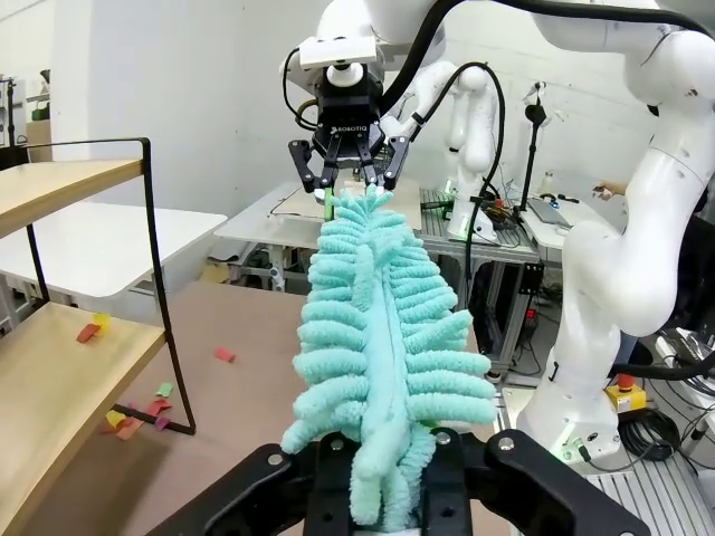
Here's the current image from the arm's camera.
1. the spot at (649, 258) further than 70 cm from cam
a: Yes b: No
b
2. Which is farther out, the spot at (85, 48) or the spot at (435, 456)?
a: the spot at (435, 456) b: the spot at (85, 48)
b
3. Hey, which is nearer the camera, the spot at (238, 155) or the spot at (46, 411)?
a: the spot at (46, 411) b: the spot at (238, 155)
a
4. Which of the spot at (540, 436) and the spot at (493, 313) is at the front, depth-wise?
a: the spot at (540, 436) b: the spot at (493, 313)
a
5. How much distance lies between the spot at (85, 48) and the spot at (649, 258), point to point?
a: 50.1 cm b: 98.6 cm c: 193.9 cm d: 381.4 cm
c
